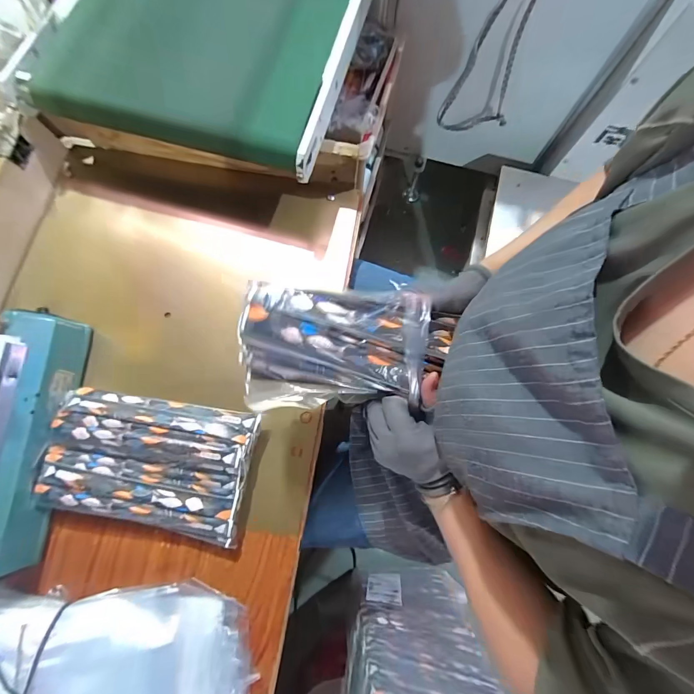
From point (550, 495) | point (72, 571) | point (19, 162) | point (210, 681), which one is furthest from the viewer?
point (19, 162)

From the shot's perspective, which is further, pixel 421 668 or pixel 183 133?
pixel 421 668

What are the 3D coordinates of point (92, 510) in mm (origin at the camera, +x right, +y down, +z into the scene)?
(-302, 194, 392)

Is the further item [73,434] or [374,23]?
[374,23]

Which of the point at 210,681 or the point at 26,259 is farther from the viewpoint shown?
the point at 26,259

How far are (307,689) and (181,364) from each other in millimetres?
733

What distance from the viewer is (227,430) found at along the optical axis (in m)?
0.417

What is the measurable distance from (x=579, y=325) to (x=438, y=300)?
0.545 feet

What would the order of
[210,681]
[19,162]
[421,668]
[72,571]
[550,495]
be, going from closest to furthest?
[550,495] < [210,681] < [72,571] < [19,162] < [421,668]

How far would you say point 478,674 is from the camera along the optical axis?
550mm

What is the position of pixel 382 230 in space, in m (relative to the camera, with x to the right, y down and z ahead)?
(0.142, -0.464, 1.320)

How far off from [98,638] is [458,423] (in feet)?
1.513

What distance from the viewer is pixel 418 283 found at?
1.799 feet

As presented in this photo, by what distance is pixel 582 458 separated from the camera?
7.29 inches

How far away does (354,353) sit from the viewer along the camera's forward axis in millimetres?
315

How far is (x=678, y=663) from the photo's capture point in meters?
0.136

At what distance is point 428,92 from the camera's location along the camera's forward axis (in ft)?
2.716

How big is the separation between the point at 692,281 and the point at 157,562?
581 mm

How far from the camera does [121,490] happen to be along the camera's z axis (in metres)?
0.396

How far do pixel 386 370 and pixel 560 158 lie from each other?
0.863m

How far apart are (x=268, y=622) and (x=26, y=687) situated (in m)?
0.242

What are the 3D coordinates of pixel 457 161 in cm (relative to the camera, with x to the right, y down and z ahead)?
(33.3, -56.1, 100.1)

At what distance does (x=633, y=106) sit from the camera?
68.1cm
